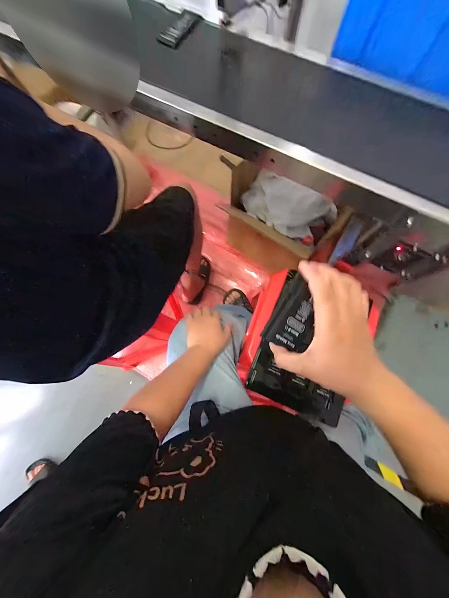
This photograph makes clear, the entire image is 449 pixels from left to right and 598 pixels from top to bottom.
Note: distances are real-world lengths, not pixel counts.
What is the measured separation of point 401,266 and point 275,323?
38.7 centimetres

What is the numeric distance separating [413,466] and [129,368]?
1.016m

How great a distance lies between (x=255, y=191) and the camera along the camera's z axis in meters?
0.888

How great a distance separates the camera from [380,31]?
45.9 centimetres

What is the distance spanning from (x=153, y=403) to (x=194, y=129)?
494 millimetres

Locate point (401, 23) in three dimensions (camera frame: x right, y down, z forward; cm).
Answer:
(35.6, -55.4, 44.0)

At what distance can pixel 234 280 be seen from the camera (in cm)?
112.4

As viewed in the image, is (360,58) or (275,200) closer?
(360,58)

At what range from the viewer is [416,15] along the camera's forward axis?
1.393 feet

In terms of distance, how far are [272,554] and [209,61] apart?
746mm

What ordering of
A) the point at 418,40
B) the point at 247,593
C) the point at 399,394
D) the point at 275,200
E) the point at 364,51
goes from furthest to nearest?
1. the point at 275,200
2. the point at 364,51
3. the point at 418,40
4. the point at 399,394
5. the point at 247,593

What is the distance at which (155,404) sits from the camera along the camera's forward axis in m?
0.299

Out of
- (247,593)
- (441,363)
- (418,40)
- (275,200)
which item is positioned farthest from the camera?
(441,363)

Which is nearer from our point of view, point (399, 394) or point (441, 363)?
point (399, 394)

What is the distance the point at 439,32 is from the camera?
0.424 meters

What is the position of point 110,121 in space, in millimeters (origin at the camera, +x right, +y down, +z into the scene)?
(-560, -870, 1073)

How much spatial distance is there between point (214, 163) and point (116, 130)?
0.520m

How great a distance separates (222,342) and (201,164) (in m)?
1.168

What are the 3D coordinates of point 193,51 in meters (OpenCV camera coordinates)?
(-0.063, -0.513, 0.453)

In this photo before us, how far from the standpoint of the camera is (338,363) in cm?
22.8

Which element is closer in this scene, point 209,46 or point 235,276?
point 209,46

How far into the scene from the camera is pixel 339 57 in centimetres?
51.8

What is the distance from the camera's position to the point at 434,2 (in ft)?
1.324
